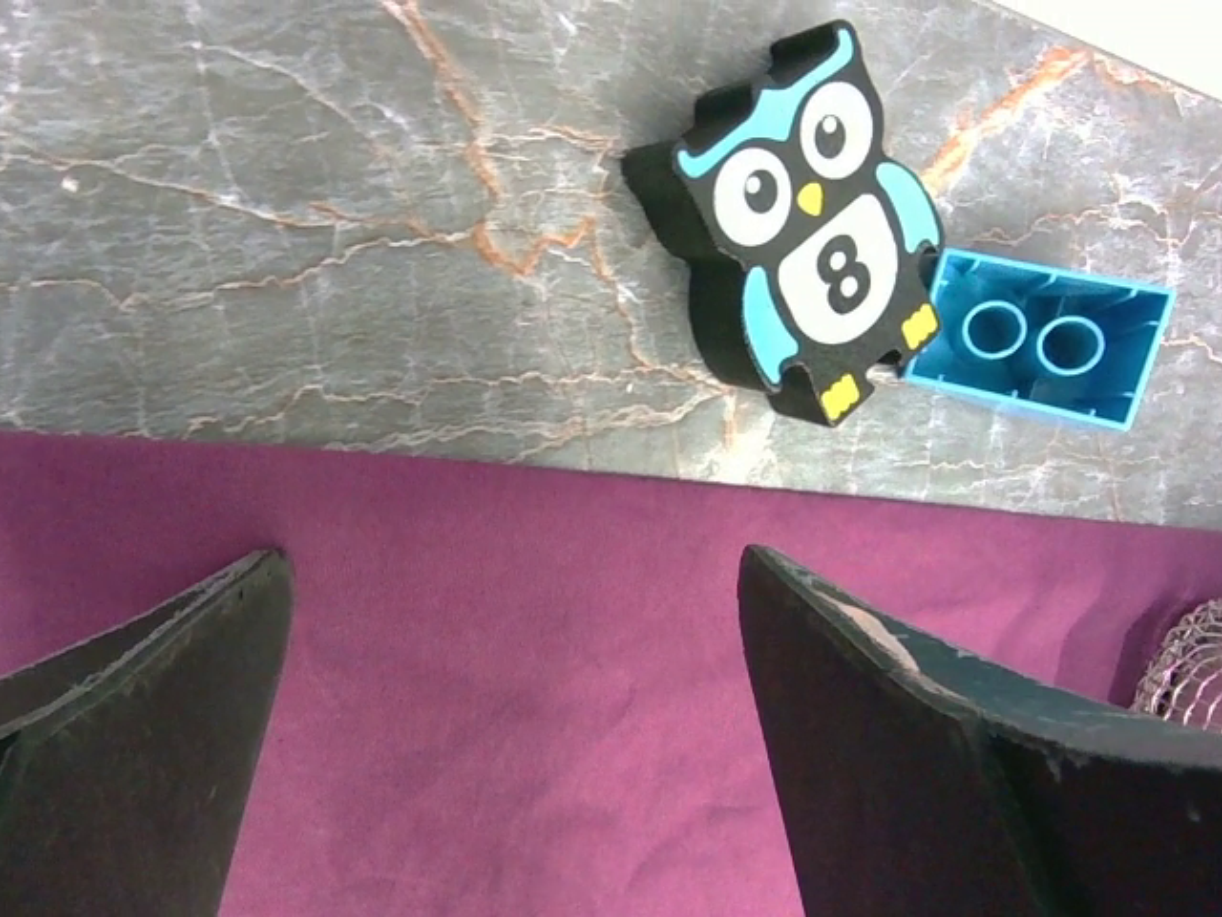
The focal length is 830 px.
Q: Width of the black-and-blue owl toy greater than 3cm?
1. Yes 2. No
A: 1
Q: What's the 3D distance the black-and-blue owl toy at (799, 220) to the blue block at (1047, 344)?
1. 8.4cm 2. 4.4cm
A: 1
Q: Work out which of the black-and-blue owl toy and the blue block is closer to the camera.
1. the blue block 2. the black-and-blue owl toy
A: 2
